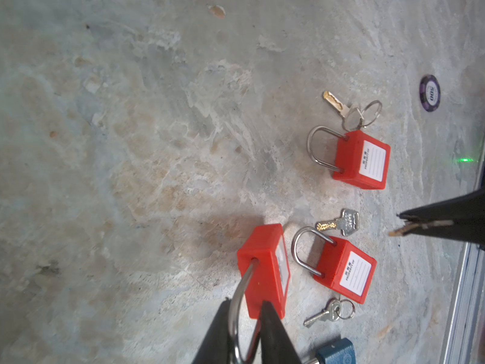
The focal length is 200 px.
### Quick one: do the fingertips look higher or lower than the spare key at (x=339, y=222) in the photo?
Lower

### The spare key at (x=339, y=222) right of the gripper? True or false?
True

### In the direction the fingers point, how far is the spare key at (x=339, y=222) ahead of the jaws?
About 3.7 inches

